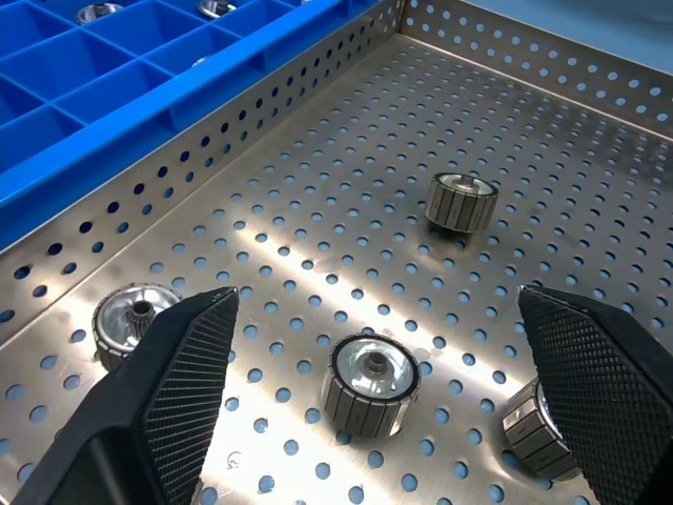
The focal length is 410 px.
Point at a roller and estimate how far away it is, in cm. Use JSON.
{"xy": [463, 203], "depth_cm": 23.5}
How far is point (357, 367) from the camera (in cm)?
16.8
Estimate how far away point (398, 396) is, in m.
0.158
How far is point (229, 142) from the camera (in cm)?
26.7
